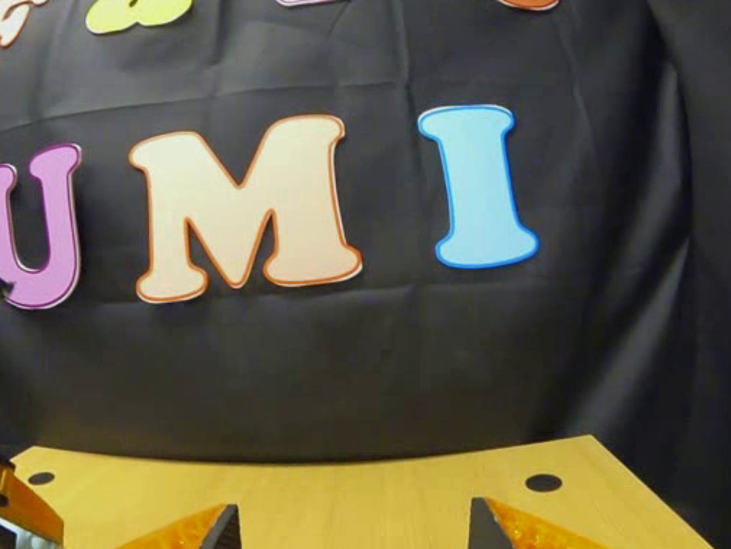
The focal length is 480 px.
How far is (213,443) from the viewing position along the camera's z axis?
726 mm

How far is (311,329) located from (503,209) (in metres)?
0.383

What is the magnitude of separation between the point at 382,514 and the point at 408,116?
2.343 ft

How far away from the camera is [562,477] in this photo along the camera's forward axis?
0.604 metres

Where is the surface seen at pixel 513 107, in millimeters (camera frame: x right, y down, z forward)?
(272, -354, 786)

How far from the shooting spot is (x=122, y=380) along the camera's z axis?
0.707 metres

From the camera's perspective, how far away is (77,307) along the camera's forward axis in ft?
2.262

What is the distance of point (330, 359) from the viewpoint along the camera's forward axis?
71.6cm

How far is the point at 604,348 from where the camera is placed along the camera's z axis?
773mm

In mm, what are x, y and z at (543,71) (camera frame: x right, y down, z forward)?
(353, -465, 805)

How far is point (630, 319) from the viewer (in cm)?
78.3

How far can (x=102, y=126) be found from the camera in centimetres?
70.2

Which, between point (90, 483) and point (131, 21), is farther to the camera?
point (131, 21)

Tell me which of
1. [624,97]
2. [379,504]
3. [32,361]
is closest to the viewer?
[379,504]

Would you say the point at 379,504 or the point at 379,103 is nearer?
the point at 379,504

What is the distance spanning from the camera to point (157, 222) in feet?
2.282

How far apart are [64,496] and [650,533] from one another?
86.5 centimetres

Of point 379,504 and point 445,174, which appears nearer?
point 379,504

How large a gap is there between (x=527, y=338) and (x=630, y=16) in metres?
0.909

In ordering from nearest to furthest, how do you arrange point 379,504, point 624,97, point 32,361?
point 379,504
point 32,361
point 624,97

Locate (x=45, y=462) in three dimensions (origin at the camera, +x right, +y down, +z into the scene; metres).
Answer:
(-0.613, 0.394, 0.666)

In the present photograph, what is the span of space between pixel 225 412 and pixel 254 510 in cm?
20.4

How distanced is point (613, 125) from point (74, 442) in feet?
4.155
